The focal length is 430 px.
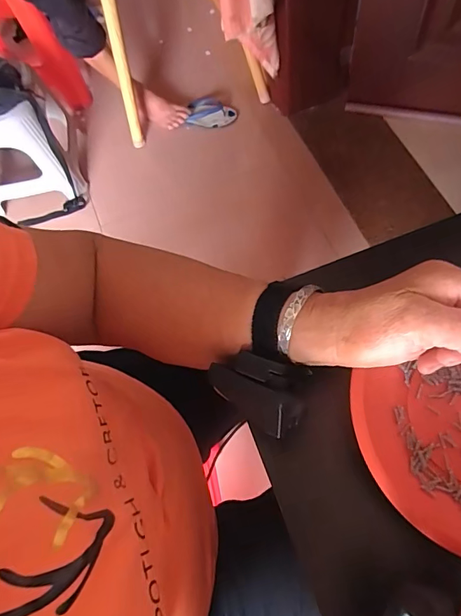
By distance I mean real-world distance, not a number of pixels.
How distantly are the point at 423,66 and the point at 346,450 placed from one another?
130.2cm

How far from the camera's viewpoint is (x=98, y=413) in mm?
282

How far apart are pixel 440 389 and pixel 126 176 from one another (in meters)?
1.425

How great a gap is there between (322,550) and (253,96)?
1.537 m

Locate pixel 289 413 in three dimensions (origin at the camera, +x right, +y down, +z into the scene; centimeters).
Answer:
(3.9, 6.6, 26.7)

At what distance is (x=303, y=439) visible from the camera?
380 millimetres

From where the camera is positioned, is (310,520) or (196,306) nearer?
(196,306)

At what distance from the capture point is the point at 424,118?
1.370 m

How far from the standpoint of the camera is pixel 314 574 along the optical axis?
1.106 ft

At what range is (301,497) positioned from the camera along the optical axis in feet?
1.203

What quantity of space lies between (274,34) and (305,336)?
3.992 ft

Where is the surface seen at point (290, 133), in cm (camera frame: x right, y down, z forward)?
(21.5, -59.1, 143.5)

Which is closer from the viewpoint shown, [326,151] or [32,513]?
[32,513]

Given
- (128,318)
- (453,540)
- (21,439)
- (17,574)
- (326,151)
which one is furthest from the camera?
(326,151)

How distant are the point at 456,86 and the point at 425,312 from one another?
1371 millimetres

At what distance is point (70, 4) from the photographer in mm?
1139

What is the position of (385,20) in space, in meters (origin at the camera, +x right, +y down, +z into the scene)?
(0.488, -0.885, 1.280)

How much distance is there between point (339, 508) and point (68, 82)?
1.553 m

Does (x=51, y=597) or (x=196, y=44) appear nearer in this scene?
(x=51, y=597)

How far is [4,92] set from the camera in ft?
3.626

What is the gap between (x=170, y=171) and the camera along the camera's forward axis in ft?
4.863

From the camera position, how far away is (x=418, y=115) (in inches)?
53.98

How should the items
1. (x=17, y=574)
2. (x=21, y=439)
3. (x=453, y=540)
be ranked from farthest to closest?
(x=453, y=540) → (x=21, y=439) → (x=17, y=574)
